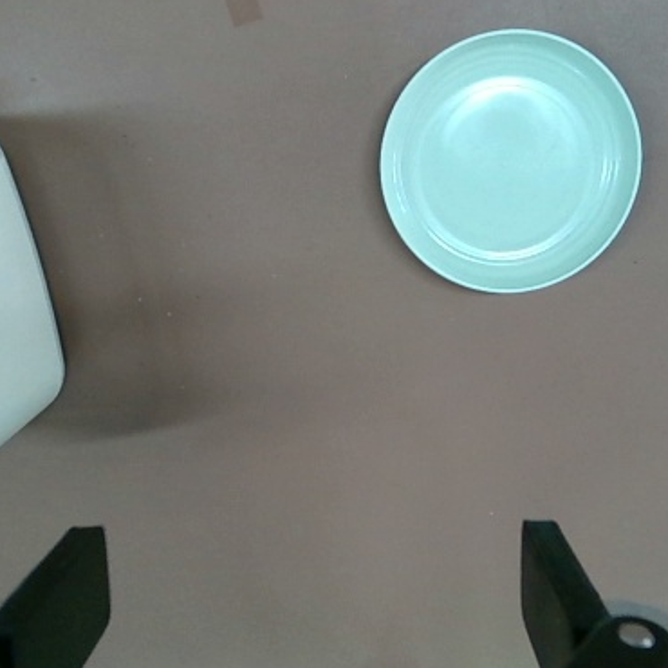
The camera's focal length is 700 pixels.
Image-frame vertical shift to point the jaws at the plate at column 511, row 145: up
lateral move to align with the plate at column 511, row 145: right by 12.5 centimetres
sensor-to-plate at column 511, row 145 distance: 54.4 centimetres
